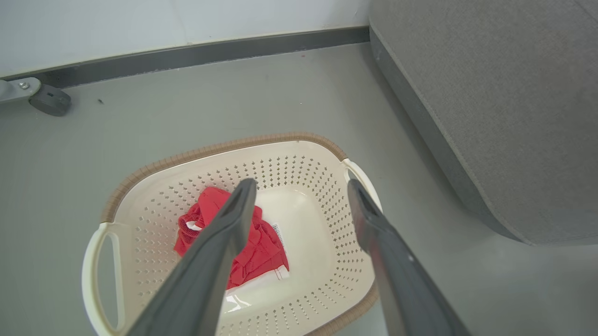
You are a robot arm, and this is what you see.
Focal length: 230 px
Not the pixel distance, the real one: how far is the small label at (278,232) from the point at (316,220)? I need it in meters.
Approximately 0.075 m.
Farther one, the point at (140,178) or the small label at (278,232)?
The small label at (278,232).
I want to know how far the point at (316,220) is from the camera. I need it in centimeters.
Approximately 42.4 cm.
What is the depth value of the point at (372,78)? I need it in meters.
Approximately 0.581 m.
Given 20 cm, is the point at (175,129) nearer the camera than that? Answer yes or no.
No.
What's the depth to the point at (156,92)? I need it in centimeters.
Approximately 47.5 cm.
